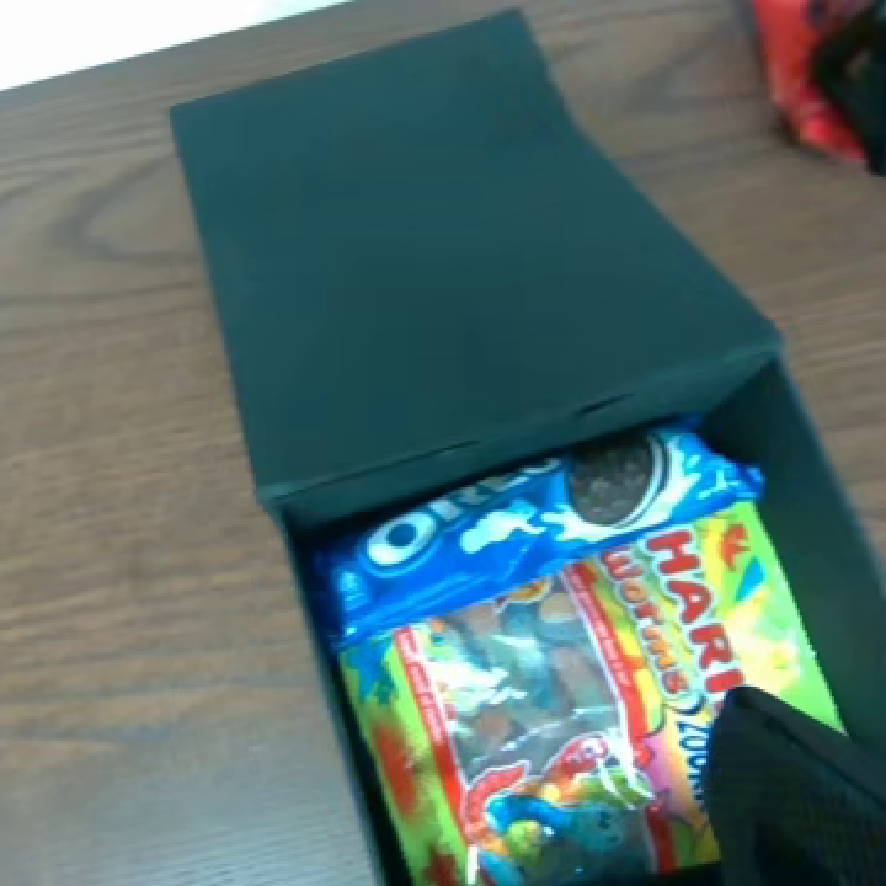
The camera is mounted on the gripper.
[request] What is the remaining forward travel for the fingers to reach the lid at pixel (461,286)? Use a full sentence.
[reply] The fingertips would draw even with the lid at pixel (461,286) after a forward move of 27.1 centimetres.
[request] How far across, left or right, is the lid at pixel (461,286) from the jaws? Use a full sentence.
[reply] The side-to-side move that centers the gripper on the lid at pixel (461,286) is 5.6 centimetres right.
